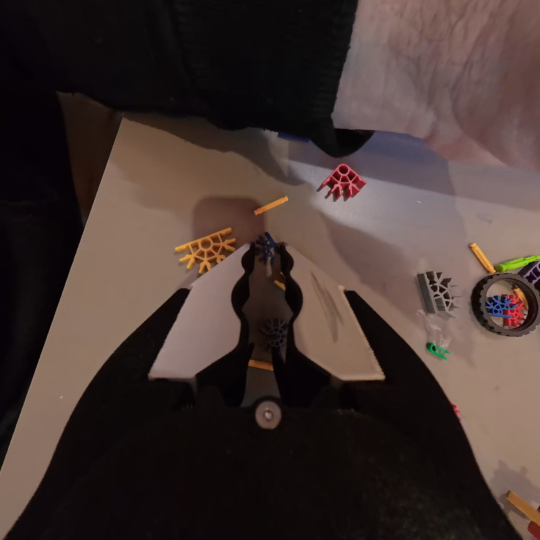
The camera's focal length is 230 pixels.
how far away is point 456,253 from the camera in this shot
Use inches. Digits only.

6.6

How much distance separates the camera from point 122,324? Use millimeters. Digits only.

141

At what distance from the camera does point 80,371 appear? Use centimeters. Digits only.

13.5

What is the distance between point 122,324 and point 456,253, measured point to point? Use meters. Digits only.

0.237

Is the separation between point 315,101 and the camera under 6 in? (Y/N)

Y

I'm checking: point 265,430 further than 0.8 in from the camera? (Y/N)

Y

